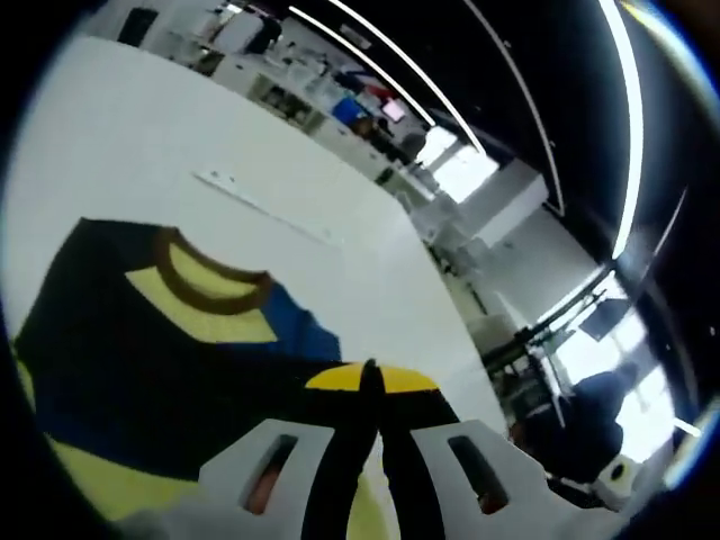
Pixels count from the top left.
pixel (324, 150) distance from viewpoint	32.8 inches
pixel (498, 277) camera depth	175.2 inches
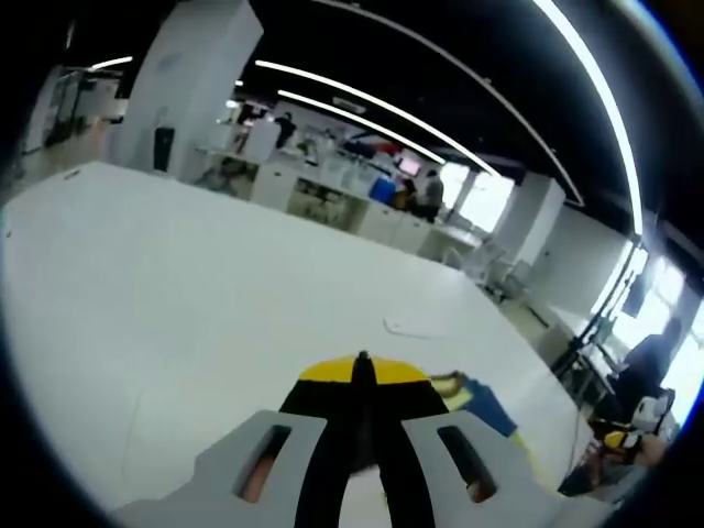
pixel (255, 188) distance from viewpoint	80.3 inches
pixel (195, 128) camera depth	70.0 inches
